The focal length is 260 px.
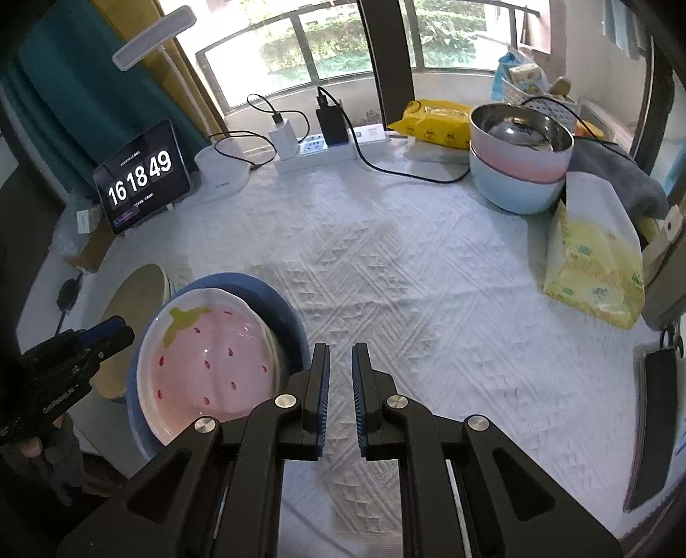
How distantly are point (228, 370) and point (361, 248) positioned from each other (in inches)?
7.05

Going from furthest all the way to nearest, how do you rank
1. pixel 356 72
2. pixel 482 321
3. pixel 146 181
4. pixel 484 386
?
pixel 356 72
pixel 146 181
pixel 482 321
pixel 484 386

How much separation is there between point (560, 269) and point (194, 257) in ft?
1.45

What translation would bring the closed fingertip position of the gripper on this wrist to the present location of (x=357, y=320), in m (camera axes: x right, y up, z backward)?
(0.015, 0.001, -0.106)

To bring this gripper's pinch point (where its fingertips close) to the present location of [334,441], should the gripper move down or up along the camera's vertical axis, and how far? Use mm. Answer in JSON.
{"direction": "down", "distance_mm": 90}

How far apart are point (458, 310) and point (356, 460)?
0.15 m

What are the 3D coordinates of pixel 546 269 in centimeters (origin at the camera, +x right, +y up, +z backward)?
(20.3, 1.1, -20.1)

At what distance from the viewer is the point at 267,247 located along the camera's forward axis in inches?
12.49

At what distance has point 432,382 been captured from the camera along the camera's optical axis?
18.8 cm

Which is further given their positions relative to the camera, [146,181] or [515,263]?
[146,181]

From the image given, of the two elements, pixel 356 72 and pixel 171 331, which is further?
pixel 356 72

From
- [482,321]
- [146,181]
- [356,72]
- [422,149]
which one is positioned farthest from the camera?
[356,72]

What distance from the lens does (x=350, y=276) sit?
0.26 m

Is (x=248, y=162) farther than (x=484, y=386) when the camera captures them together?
Yes

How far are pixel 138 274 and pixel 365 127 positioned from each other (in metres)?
0.43

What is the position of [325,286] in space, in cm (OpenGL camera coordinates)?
(-1.4, -0.6, -26.5)

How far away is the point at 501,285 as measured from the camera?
0.702ft

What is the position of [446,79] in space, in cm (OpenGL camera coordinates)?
(72.9, 136.7, -129.6)

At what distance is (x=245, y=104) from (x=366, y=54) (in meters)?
1.00

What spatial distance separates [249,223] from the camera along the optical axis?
13.94 inches

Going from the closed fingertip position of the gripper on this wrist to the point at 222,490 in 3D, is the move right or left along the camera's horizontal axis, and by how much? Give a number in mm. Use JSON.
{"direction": "left", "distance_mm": 36}

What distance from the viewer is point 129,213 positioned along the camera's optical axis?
0.43 meters

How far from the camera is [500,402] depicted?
161 millimetres

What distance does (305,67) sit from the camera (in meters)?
1.41

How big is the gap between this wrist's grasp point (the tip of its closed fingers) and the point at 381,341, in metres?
0.10

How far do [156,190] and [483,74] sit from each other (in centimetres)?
205.6

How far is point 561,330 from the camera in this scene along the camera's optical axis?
172 millimetres
